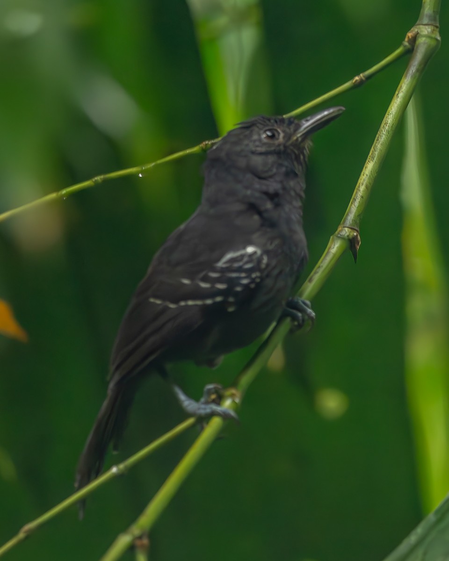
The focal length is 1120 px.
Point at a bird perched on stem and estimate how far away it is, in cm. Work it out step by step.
Pixel: (215, 272)
Opposite edges: (81, 511), (333, 107)
Size in pixels = sqrt((333 - 81)^2 + (511 - 107)^2) = 476 px
True size ≈ 14.8 cm
Depth = focal length * true size / size in pixels = 1120 * 14.8 / 476 = 34.8 cm
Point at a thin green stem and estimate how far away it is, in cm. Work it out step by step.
Pixel: (309, 289)
Opposite edges: (112, 560), (435, 33)
Size in pixels = sqrt((435 - 112)^2 + (560 - 33)^2) = 618 px
True size ≈ 18.0 cm
Depth = focal length * true size / size in pixels = 1120 * 18.0 / 618 = 32.6 cm
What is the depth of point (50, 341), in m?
0.38
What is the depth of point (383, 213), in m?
0.38
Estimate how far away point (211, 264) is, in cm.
34.1
